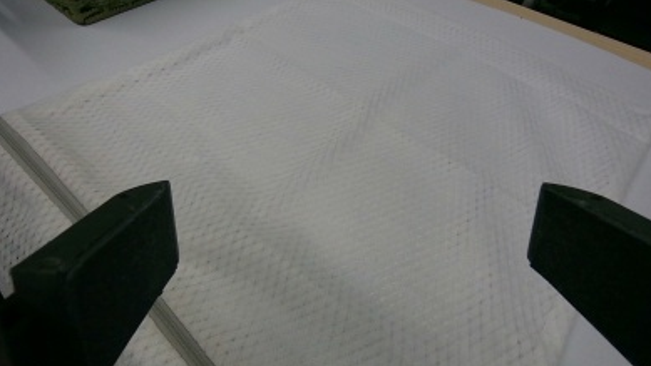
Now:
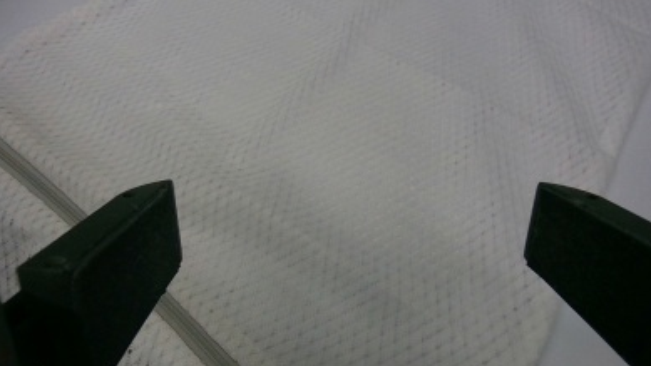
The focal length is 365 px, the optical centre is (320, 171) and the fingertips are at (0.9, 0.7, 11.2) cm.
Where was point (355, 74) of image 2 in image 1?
[371, 146]
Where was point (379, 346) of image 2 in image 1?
out of view
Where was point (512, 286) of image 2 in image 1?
[508, 355]
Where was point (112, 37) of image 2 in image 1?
[161, 95]
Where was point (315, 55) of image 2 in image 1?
[336, 127]
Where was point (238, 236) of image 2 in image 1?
[257, 284]
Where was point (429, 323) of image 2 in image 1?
out of view
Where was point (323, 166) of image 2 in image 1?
[338, 226]
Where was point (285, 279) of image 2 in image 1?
[297, 329]
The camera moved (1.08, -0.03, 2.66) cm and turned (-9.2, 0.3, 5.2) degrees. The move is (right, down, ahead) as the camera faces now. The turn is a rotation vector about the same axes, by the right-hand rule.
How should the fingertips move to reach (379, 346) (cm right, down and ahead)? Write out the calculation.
In image 1: out of view, so can't triangulate
Depth by eye: about 17.0 cm
Right of the camera = (x - centre x) * depth / focal length = (379 - 320) * 17.0 / 365 = 2.7 cm
Down from the camera = (y - centre y) * depth / focal length = (346 - 171) * 17.0 / 365 = 8.2 cm
Offset = (right, down, depth) - fingertips = (2.7, 8.2, 17.0) - (0.9, 0.7, 11.2) = (1.8, 7.5, 5.8) cm
Would the fingertips close on that exact spot? no
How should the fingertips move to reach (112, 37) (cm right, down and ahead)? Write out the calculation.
In image 1: (161, 95)
Lens distortion: small
Without the rotation = (161, 95) rotated by (9.2, -0.3, -5.2) degrees = (142, 47)
Shift in x = 142 - 112 = 30 px
Pixels from centre = 142 - 320 = -178 px
Depth = (focal length * move right - pixels from centre * move ahead) / shift = (365 * 1.08 - (-178) * 2.66) / 30 = (394.2 - (-473.48)) / 30 = 867.68 / 30 = 28.9 cm
Right of the camera: about -16.6 cm
Down from the camera: about -10.7 cm
Offset = (right, down, depth) - fingertips = (-16.6, -10.7, 28.9) - (0.9, 0.7, 11.2) = (-17.5, -11.4, 17.7) cm
Would the fingertips close on that exact spot? no
